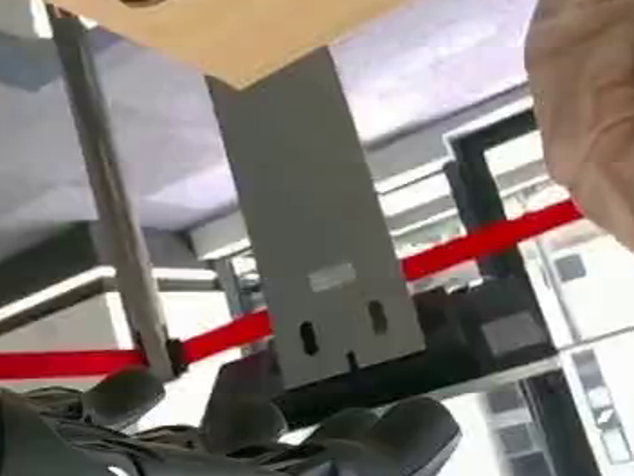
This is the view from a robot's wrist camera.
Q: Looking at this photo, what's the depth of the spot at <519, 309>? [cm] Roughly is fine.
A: Approximately 121 cm
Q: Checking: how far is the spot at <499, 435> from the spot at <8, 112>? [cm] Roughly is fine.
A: Approximately 251 cm
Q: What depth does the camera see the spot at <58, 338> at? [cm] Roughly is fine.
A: Approximately 351 cm
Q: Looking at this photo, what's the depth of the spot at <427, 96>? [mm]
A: Approximately 3429 mm
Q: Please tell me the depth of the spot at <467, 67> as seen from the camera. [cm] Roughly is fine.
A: Approximately 326 cm
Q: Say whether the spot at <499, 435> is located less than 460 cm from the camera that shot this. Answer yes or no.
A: Yes
